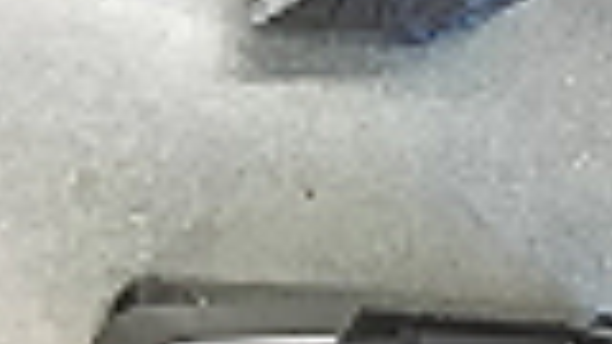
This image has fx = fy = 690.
lens-to-spot at pixel (608, 118) distance: 98.9 cm
the floor @ (11, 156)–the spot at pixel (309, 156) distance: 31.2 cm
depth reading for the spot at pixel (118, 187): 77.7 cm
the spot at pixel (187, 156) distance from lens: 79.8 cm
depth to the floor @ (11, 156): 75.4 cm
